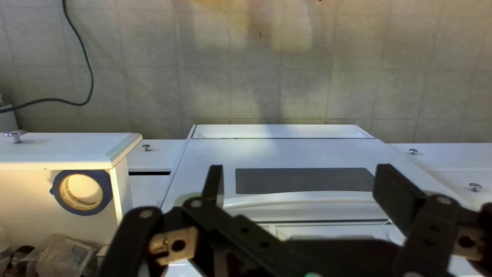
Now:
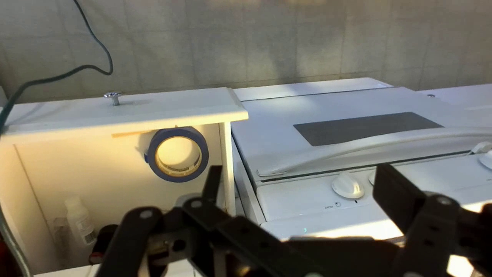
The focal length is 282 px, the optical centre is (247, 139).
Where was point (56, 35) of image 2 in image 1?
[61, 65]
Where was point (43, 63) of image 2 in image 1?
[48, 88]
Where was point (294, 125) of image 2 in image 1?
[236, 169]
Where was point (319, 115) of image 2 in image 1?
[270, 161]
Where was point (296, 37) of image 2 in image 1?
[281, 80]
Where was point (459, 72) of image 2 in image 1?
[462, 127]
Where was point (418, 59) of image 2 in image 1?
[412, 111]
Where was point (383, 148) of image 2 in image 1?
[294, 206]
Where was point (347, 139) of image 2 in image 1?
[274, 190]
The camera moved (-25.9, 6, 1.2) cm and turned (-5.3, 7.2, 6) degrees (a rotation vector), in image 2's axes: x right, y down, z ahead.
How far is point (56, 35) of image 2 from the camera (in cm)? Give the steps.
Same point in image 1: (61, 65)
Lens distortion: small
Corrected for the turn = (61, 65) rotated by (5.3, -7.2, -6) degrees = (-11, 52)
Disparity in x = -11 − 56 = -67 px
Pixels from centre = -11 − 247 = -258 px
Depth = (focal length × move right − pixels from centre × move ahead) / disparity = (282 × (-25.9) − (-258) × 1.2) / (-67) = (-7303.8 − (-309.6)) / (-67) = -6994.2 / (-67) = 104.4 cm
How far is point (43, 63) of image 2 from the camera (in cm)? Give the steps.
Same point in image 1: (48, 88)
Lens distortion: small
Corrected for the turn = (48, 88) rotated by (5.3, -7.2, -6) degrees = (-22, 79)
Disparity in x = -22 − 43 = -65 px
Pixels from centre = -22 − 247 = -269 px
Depth = (focal length × move right − pixels from centre × move ahead) / disparity = (282 × (-25.9) − (-269) × 1.2) / (-65) = (-7303.8 − (-322.8)) / (-65) = -6981 / (-65) = 107.4 cm
